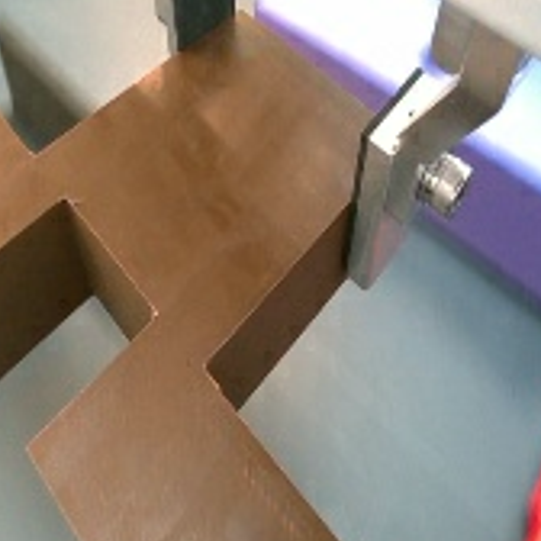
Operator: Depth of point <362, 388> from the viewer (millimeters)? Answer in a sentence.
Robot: In camera coordinates, point <362, 388> has a depth of 236 millimeters.
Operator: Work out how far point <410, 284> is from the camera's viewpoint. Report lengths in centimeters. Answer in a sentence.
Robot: From the viewpoint of this photo, point <410, 284> is 27.0 centimeters away.
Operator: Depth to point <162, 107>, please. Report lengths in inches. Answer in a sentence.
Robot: Point <162, 107> has a depth from the camera of 5.3 inches.
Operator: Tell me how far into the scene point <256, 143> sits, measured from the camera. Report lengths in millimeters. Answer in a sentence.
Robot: Relative to the camera, point <256, 143> sits at a depth of 132 millimeters.
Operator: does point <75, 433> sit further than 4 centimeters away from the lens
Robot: yes
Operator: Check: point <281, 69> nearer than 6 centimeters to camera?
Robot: no
